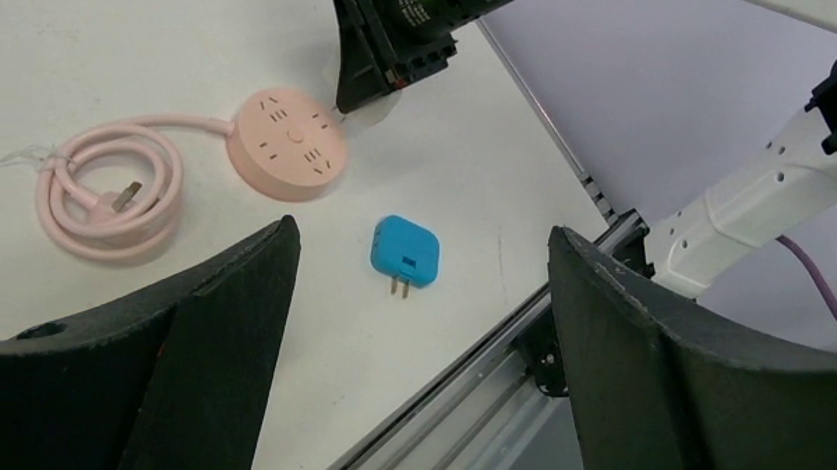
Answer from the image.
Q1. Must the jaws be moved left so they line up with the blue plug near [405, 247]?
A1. yes

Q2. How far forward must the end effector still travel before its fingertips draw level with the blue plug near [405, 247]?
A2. The blue plug near [405, 247]: 0.185 m.

